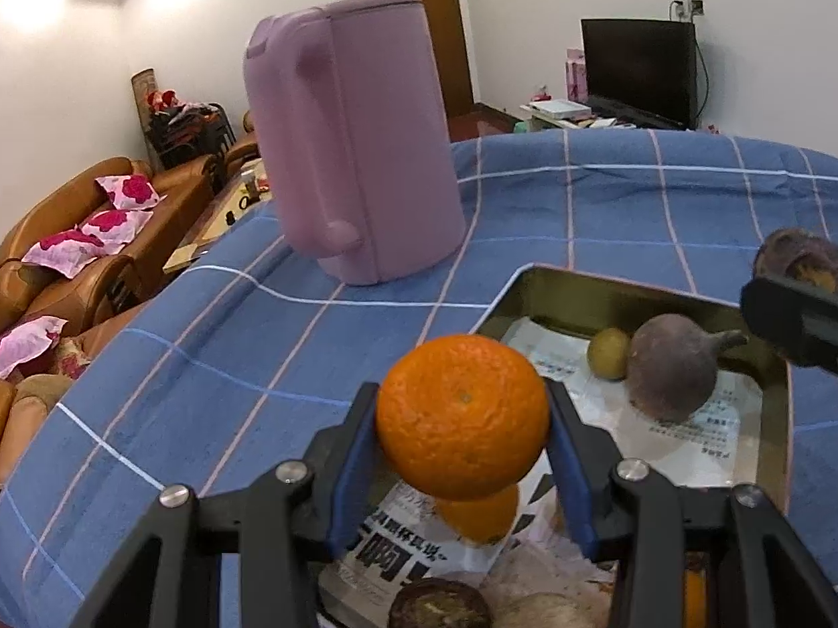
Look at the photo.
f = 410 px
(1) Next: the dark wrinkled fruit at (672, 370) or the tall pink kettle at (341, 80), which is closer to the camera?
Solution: The dark wrinkled fruit
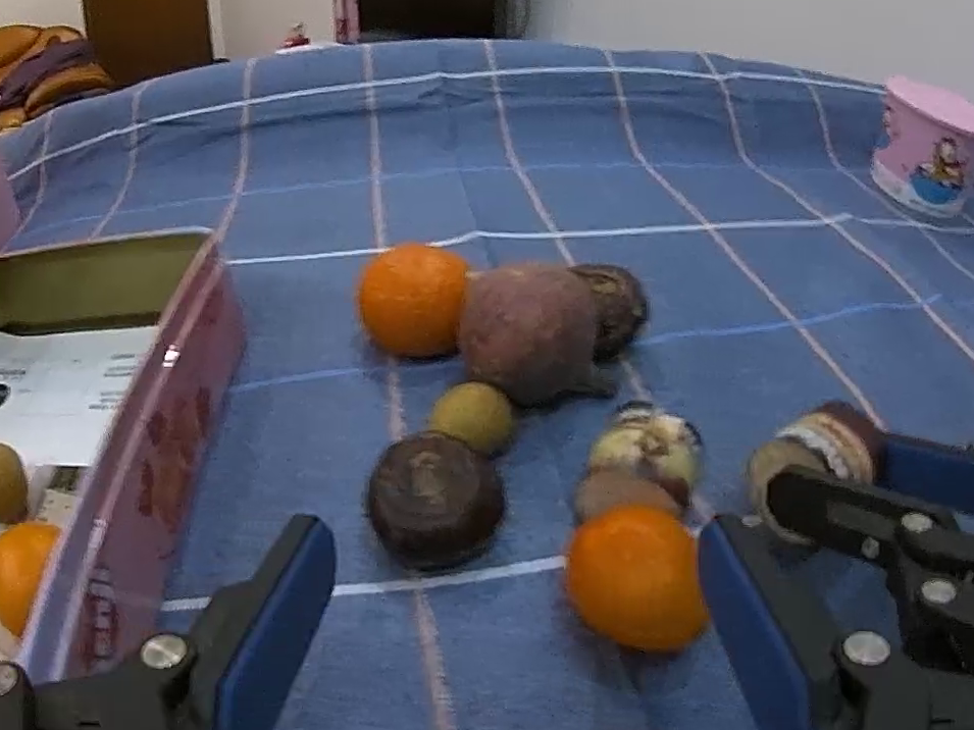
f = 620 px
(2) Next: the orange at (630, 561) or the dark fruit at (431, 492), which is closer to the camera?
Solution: The orange
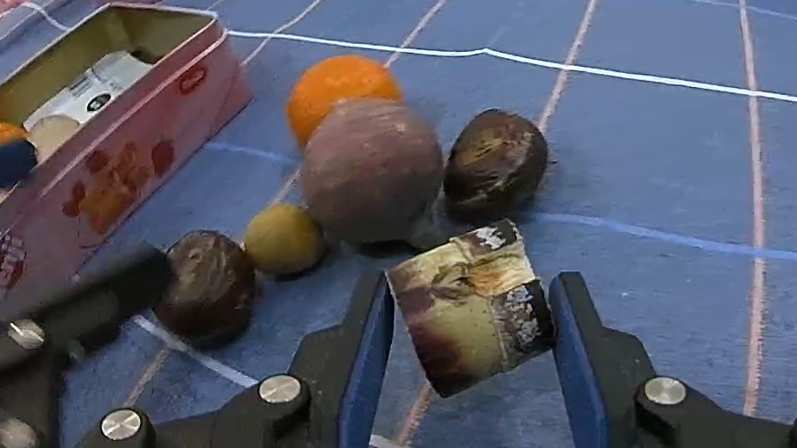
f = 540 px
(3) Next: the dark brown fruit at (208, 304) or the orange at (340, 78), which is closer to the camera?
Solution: The dark brown fruit
